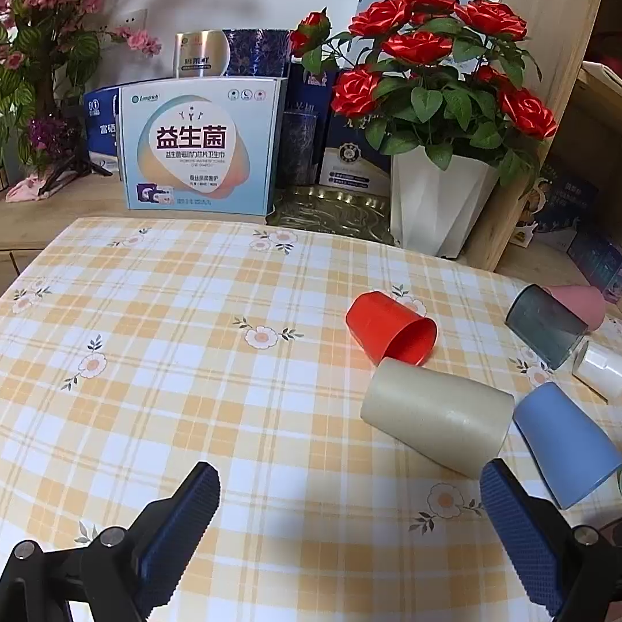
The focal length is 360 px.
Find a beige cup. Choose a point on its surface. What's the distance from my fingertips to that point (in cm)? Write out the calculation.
Where the fingertips would meet: pixel (347, 457), depth ≈ 13.1 cm
Beige cup: pixel (454, 420), depth ≈ 23.5 cm
Ahead = object depth - fingertip depth = 23.5 - 13.1 = 10.4 cm
Right of the fingertips ≈ 7.3 cm
Down from the fingertips ≈ 0.3 cm
Total distance = √(ahead² + right² + down²) = √(10.4² + 7.3² + 0.3²) = 12.7 cm
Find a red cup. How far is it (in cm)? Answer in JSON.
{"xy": [383, 326], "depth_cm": 29.6}
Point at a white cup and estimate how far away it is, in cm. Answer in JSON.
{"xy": [601, 368], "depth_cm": 34.9}
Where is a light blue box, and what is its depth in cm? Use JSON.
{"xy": [198, 141], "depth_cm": 43.7}
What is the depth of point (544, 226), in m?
0.708
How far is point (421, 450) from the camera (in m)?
0.259
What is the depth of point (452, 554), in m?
0.225
